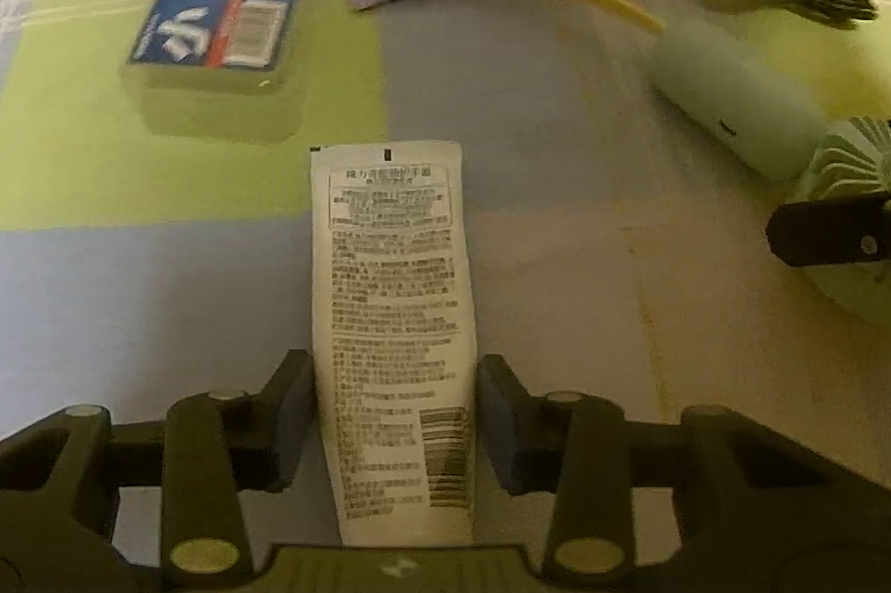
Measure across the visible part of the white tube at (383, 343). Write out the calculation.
Physical size ≈ 4.0 cm
Edge pixels: (311, 345), (476, 342)
Size in pixels = √((476 - 311)² + (345 - 342)²) = 165 px
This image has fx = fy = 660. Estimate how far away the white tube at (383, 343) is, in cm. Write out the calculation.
Distance = focal length × physical size / size in pixels = 660 × 4.0 / 165 = 16.0 cm
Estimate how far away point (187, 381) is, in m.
0.17
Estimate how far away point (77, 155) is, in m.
0.21
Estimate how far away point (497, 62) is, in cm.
23.1
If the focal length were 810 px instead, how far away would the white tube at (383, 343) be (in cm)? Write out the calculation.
Distance = focal length × physical size / size in pixels = 810 × 4.0 / 165 = 19.6 cm
